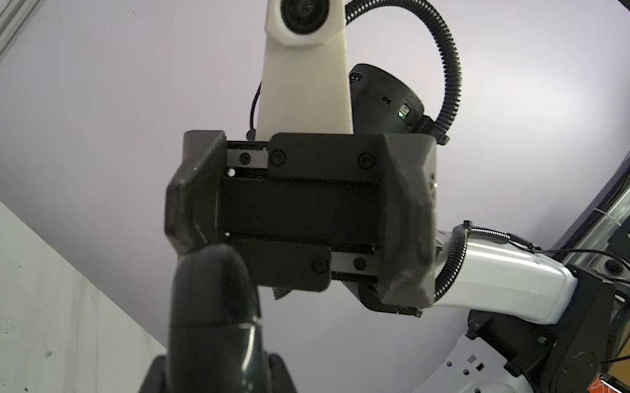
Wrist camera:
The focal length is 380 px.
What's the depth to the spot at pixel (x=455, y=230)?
35 centimeters.
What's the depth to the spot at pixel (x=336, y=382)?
79 centimeters.
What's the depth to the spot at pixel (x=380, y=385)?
80 centimeters.
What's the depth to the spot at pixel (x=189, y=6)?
63 centimeters.
